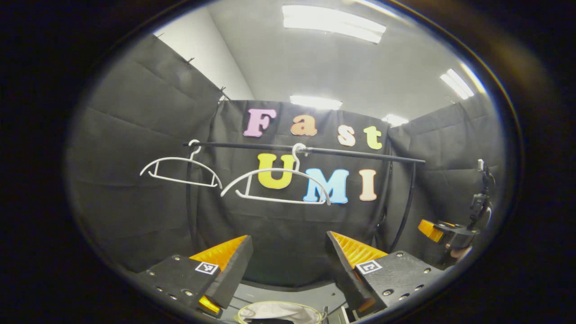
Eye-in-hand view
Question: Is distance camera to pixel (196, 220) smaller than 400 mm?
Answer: no

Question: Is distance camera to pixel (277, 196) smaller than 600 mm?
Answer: no

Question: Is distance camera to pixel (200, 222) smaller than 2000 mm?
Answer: yes

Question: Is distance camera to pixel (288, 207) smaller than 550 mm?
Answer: no

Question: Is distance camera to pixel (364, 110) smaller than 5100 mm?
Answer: yes

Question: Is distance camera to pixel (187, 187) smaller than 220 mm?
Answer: no

